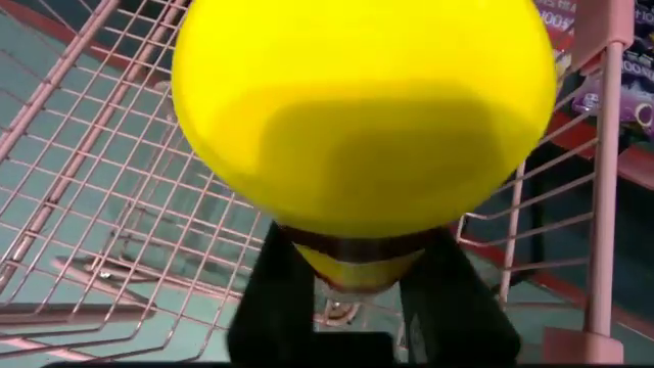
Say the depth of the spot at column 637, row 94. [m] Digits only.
0.413

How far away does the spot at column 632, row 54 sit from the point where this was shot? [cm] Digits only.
43.8

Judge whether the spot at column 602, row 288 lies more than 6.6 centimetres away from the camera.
yes

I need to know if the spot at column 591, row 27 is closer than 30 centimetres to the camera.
yes

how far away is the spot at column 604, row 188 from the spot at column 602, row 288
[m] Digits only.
0.043

